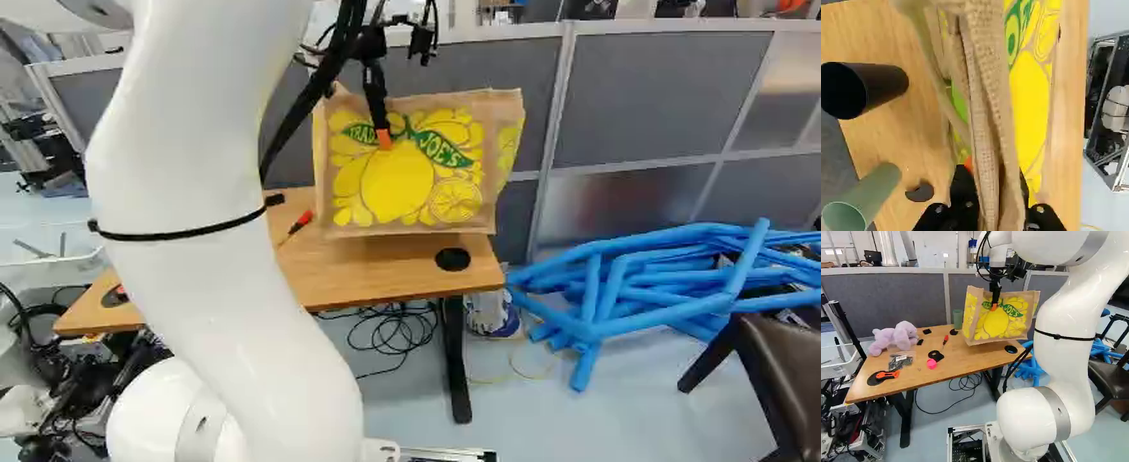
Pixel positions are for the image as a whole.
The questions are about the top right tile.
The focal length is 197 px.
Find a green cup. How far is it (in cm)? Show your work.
Location: (859, 203)
Endpoints: (853, 186), (875, 216)
Size in pixels = √((875 − 853)² + (216 − 186)²) = 37 px
True size ≈ 7.7 cm
Depth = focal length × true size / size in pixels = 197 × 7.7 / 37 = 41.0 cm
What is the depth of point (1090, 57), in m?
1.00
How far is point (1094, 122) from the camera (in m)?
0.86
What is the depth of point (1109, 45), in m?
0.91
